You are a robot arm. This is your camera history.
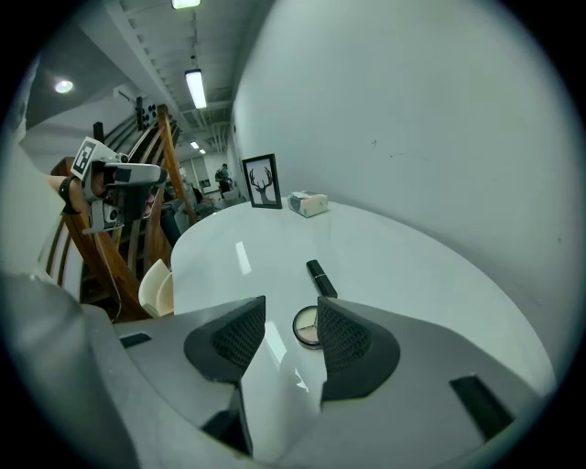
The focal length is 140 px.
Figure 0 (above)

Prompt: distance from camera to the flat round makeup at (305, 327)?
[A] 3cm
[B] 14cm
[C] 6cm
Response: B

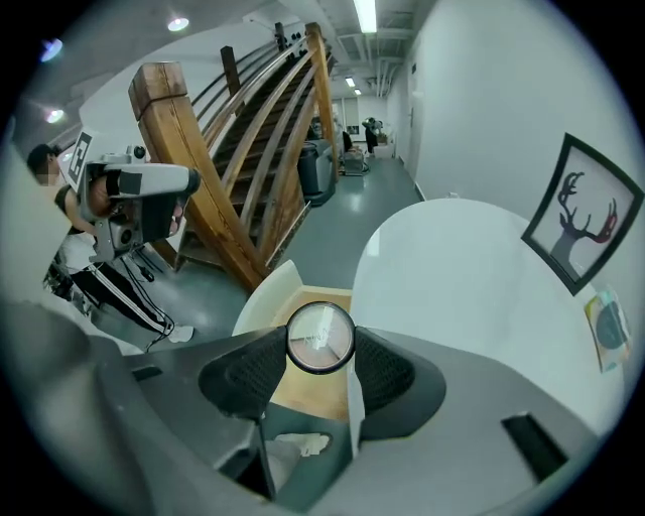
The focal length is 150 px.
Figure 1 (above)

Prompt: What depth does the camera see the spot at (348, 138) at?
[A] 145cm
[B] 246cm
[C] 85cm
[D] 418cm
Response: B

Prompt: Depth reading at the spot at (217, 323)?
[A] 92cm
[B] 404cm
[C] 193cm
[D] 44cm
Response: A

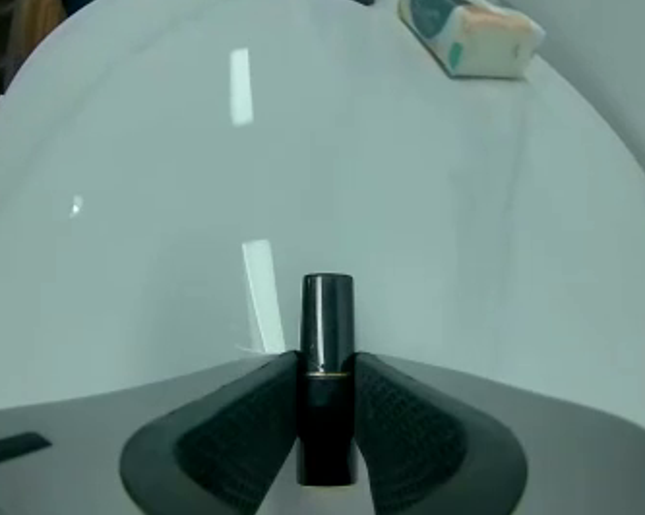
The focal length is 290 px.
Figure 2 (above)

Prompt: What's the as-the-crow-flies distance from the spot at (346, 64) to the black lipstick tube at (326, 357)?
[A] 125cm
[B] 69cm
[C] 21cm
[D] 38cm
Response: C

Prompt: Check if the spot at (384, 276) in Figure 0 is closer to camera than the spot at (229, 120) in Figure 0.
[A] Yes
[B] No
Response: A

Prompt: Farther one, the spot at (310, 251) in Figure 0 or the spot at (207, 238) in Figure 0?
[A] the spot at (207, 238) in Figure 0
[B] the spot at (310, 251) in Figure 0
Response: A

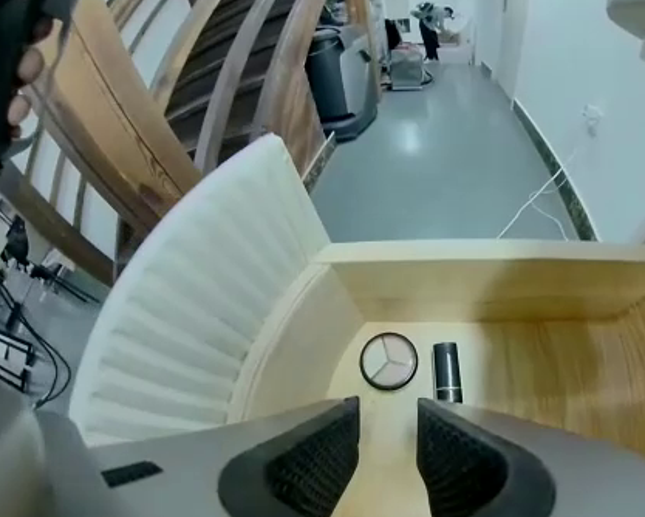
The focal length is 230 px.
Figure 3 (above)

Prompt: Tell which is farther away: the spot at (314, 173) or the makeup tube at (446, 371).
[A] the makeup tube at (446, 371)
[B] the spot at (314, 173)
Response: B

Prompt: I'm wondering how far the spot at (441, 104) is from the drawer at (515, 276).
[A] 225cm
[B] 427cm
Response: A

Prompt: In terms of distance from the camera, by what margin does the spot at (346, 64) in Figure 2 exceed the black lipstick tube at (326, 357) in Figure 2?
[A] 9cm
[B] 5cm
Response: A

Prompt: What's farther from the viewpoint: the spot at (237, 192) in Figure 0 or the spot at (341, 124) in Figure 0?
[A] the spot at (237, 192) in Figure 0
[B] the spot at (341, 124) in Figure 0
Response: A

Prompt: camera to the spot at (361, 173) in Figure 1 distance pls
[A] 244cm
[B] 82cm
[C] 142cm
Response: A

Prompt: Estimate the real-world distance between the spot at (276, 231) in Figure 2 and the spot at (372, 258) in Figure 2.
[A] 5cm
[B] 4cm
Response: A

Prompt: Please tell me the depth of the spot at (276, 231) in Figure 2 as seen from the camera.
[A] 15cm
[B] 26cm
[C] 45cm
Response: A

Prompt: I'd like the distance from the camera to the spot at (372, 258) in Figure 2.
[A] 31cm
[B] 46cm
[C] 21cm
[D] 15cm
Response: D

